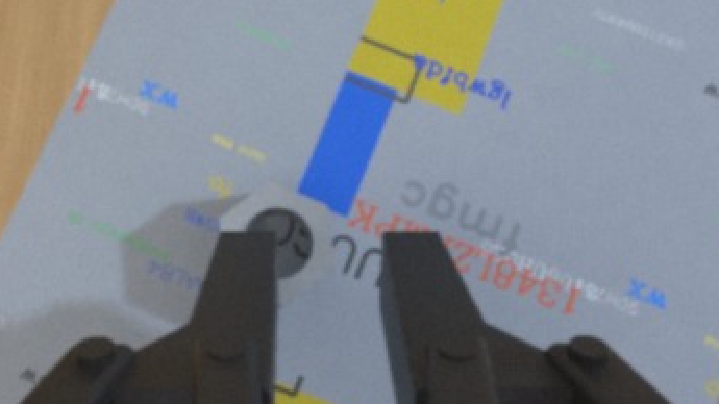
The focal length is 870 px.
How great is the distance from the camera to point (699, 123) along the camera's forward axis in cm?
17.6

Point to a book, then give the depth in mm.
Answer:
(422, 78), 171 mm

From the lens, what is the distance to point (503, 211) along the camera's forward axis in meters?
0.169

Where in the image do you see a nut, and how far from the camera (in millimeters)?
(288, 209), 154 millimeters

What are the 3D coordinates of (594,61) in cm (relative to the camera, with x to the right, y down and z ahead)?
(4.7, -2.8, 17.5)

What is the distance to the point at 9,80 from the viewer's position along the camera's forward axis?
17.9 centimetres

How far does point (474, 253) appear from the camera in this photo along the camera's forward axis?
167 millimetres

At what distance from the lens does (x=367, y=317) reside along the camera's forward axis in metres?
0.163

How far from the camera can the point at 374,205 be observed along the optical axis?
0.166 meters

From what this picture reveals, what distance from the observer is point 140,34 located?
16.6 centimetres

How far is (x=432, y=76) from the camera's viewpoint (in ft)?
0.562
